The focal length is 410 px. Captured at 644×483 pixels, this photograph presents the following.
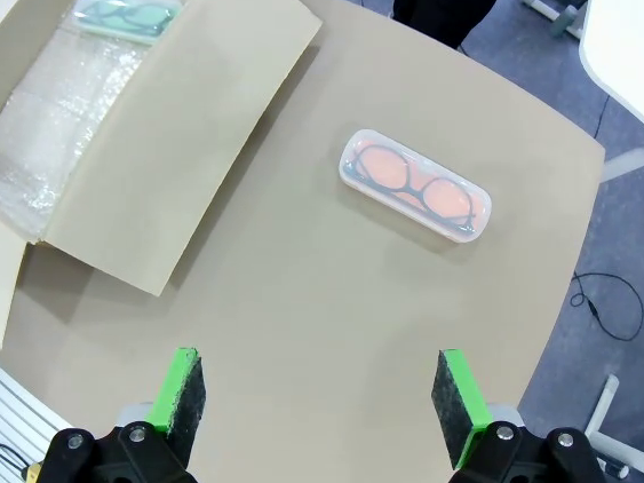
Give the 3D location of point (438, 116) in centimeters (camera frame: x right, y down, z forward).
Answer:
(13.0, -14.1, 43.7)

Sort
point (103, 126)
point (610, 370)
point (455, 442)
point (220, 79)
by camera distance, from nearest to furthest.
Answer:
point (455, 442) < point (103, 126) < point (220, 79) < point (610, 370)

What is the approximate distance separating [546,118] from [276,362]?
42.3 cm

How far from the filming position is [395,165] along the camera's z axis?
422 mm

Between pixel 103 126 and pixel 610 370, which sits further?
pixel 610 370

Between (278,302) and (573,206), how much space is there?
35.9cm

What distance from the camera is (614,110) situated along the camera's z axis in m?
1.367

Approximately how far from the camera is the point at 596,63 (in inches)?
18.42

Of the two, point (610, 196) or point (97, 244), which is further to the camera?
point (610, 196)

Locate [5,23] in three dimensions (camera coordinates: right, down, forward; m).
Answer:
(-0.388, -0.271, 0.347)

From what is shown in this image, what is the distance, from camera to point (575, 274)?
4.264 ft

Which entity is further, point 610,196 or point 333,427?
point 610,196

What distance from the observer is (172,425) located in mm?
97

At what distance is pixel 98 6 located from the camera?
1.361 feet

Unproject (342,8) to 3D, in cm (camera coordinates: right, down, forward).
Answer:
(2.4, -28.5, 45.2)

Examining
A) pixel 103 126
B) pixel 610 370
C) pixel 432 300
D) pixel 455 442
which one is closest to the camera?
pixel 455 442

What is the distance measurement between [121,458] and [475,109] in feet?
1.540

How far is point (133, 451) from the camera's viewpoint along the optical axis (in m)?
0.083

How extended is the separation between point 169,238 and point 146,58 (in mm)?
172

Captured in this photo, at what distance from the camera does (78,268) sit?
0.405 metres

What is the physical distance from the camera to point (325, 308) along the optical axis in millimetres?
408

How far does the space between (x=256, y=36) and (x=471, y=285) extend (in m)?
0.340

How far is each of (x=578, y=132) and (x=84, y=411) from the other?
68.1 cm
